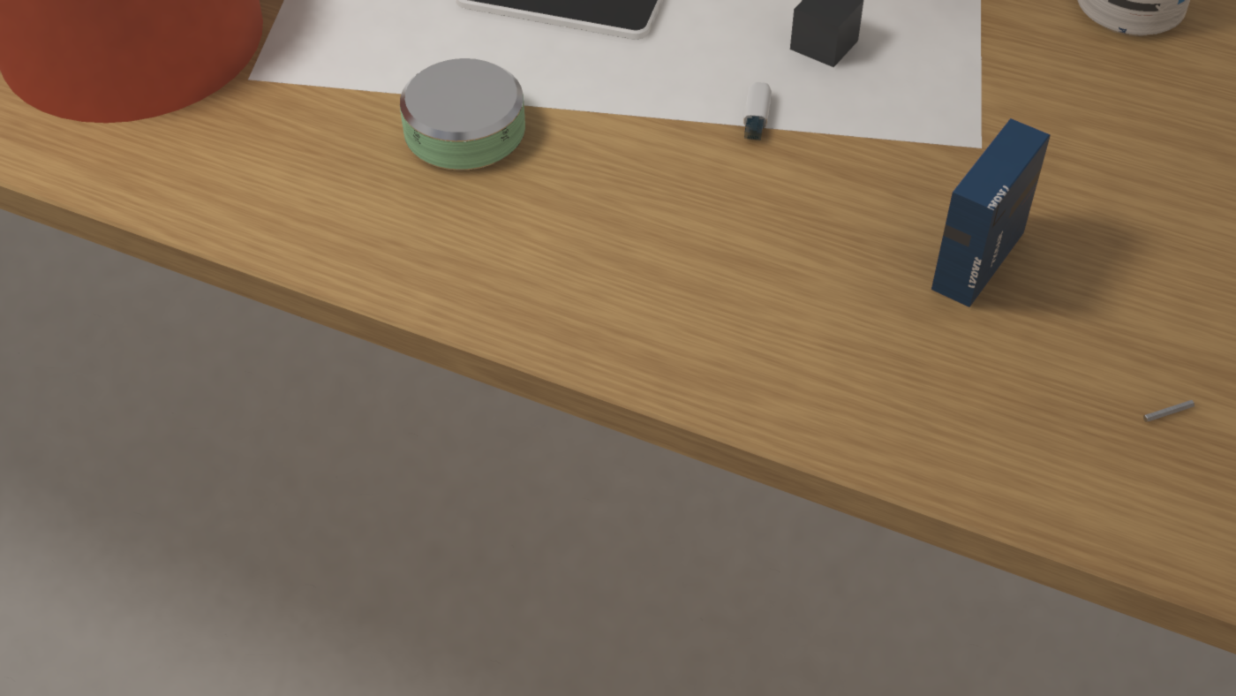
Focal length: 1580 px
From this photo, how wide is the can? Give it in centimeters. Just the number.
8.3
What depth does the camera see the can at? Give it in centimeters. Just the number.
106.8
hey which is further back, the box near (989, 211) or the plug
plug
